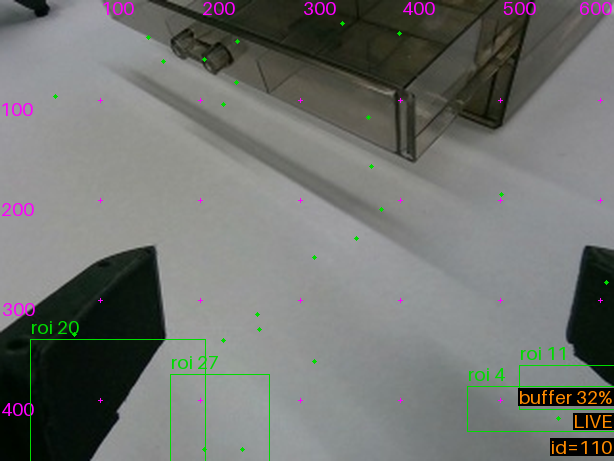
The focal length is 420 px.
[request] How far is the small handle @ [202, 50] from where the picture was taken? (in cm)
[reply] It's roughly 19.1 centimetres from the lens.
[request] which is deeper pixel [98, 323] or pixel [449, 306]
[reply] Pixel [449, 306] is the farther one.
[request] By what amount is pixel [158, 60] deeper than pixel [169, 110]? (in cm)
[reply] It's 3.9 centimetres deeper.
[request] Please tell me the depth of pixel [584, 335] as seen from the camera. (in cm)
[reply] Estimated at 8.4 centimetres.
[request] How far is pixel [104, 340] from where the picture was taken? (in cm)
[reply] I'd estimate 7.0 centimetres.
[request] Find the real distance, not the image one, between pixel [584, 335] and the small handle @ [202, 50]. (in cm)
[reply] Best guess: 18.3 centimetres.
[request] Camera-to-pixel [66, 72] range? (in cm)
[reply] Roughly 30.2 centimetres from the viewpoint.
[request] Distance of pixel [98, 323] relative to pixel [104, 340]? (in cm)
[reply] Close to 0.4 centimetres.
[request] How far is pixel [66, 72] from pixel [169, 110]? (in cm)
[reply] roughly 11.1 centimetres
